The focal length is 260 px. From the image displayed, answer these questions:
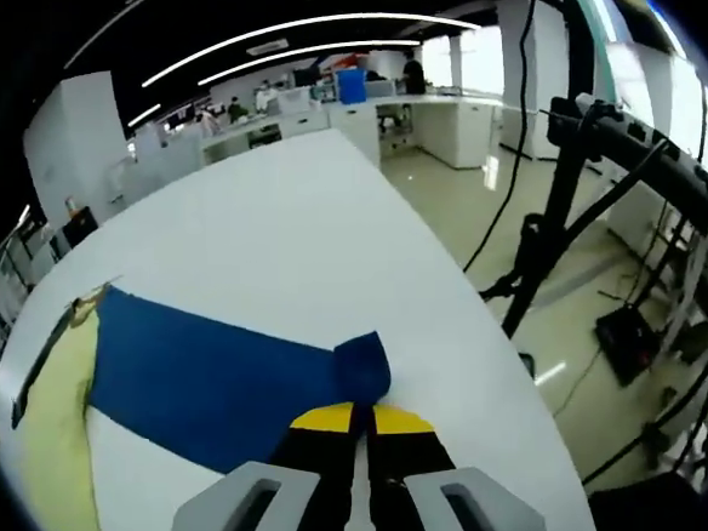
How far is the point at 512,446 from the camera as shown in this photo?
94 mm

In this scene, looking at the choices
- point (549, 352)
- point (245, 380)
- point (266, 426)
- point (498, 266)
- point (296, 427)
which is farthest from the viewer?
point (498, 266)

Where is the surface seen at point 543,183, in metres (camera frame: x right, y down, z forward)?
(1.988, -0.911, 2.088)

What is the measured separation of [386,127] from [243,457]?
4.216 m

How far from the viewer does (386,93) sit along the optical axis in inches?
102.09

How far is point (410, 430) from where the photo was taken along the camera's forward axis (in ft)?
0.252

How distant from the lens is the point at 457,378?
13.5 centimetres

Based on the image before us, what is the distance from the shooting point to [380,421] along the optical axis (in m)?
0.085

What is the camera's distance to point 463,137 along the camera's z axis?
7.122 feet

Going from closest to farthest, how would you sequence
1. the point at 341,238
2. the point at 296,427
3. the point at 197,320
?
the point at 296,427, the point at 197,320, the point at 341,238

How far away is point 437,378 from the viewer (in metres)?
0.138

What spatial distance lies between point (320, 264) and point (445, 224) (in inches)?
62.06

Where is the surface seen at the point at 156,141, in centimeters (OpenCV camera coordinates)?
(-175.9, -116.3, 161.3)

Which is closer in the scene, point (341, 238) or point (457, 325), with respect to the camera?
point (457, 325)

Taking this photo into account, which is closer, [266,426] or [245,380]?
[266,426]

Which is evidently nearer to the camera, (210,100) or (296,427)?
(296,427)

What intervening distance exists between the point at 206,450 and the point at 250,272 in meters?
0.175

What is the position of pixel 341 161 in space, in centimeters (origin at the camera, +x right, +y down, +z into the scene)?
(-2.5, -20.7, 48.5)

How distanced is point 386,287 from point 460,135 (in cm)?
255.2

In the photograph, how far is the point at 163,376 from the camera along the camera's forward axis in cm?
15.5

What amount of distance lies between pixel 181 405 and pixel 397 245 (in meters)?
0.231

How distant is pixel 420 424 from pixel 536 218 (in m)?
1.466

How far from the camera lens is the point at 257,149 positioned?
0.812m
